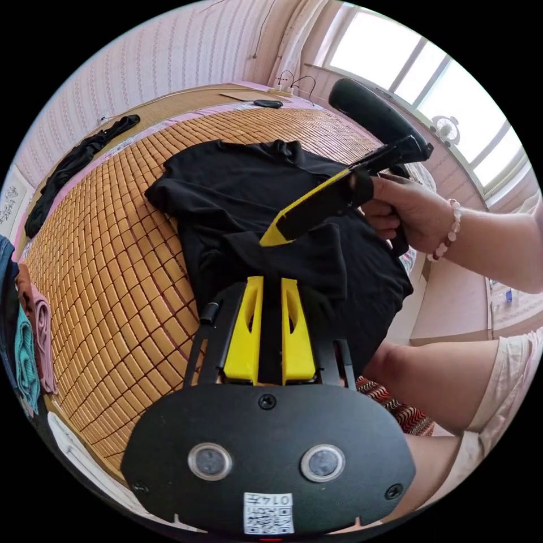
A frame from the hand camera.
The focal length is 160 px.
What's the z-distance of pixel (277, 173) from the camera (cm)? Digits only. 32.2
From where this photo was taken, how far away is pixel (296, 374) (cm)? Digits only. 6.1
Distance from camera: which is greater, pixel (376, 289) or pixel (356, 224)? pixel (356, 224)
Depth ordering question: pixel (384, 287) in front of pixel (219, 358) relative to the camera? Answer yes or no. no
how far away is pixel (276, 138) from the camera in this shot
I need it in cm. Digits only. 40.7
